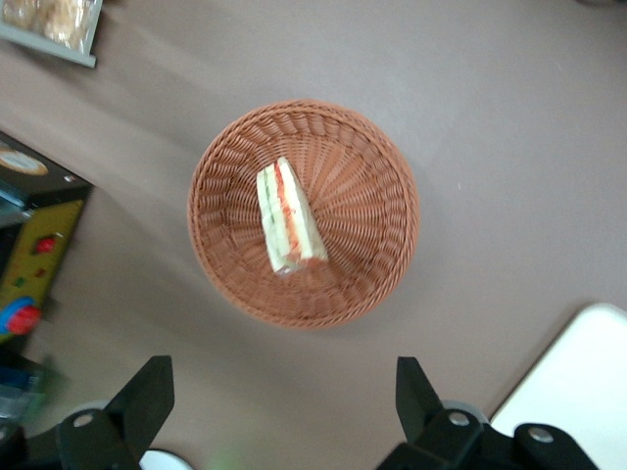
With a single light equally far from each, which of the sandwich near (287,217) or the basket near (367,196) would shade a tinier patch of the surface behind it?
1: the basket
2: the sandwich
2: the sandwich
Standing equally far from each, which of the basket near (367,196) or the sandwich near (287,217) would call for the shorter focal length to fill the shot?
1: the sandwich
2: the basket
2: the basket
